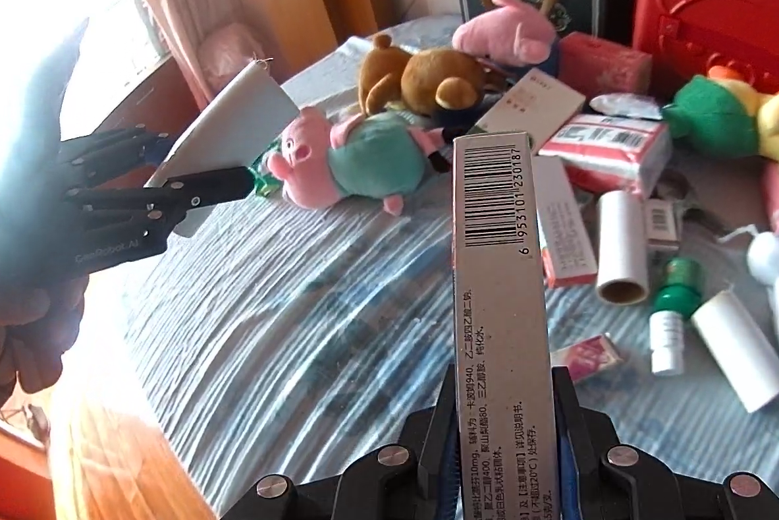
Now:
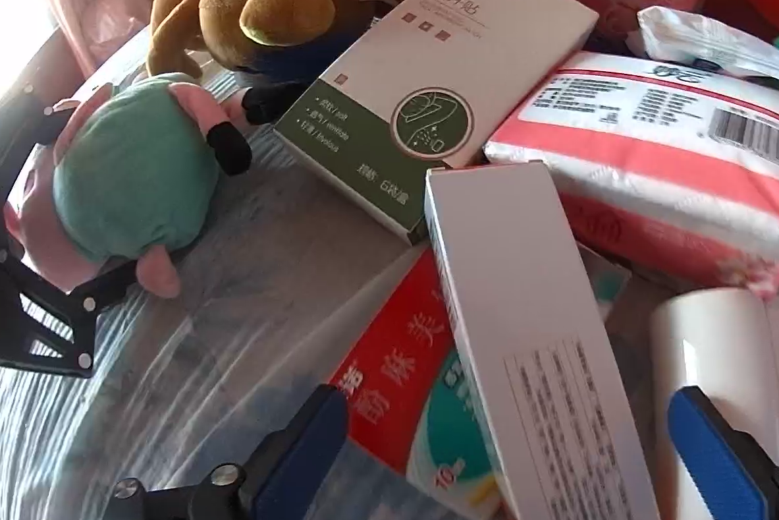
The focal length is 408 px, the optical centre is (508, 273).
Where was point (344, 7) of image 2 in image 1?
[479, 93]
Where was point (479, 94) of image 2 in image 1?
[537, 132]
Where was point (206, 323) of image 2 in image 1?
[418, 218]
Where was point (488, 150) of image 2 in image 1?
[540, 152]
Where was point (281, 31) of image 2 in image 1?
[456, 103]
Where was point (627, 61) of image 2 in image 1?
[594, 117]
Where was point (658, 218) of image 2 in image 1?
[596, 170]
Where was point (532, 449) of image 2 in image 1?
[551, 227]
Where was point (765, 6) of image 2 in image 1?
[684, 73]
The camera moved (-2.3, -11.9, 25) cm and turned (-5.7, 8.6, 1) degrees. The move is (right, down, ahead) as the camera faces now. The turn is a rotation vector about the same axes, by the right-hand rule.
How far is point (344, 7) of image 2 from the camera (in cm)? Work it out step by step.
In image 1: (479, 93)
Lens distortion: too large to triangulate
Depth ≈ 15.9 cm
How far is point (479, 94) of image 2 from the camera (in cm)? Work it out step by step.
In image 1: (537, 132)
Lens distortion: too large to triangulate
Depth ≈ 14.5 cm
